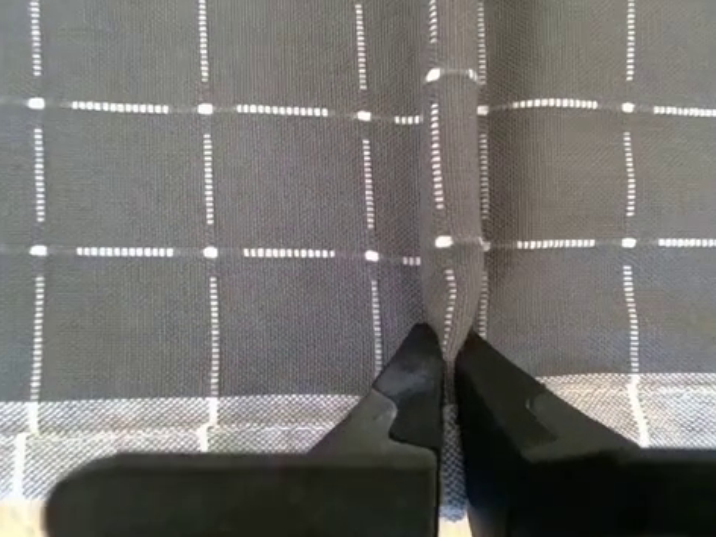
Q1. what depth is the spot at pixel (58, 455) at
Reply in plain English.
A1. In this image, the depth of the spot at pixel (58, 455) is roughly 11 cm.

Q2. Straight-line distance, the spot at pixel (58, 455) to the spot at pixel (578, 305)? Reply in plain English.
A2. As the crow flies, the spot at pixel (58, 455) to the spot at pixel (578, 305) is 12 cm.

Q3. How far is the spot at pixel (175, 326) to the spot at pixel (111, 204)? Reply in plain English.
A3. The Euclidean distance from the spot at pixel (175, 326) to the spot at pixel (111, 204) measures 3 cm.

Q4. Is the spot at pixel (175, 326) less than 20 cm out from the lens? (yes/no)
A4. Yes

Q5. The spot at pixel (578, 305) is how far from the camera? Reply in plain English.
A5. From where the picture was taken, the spot at pixel (578, 305) is about 12 cm away.

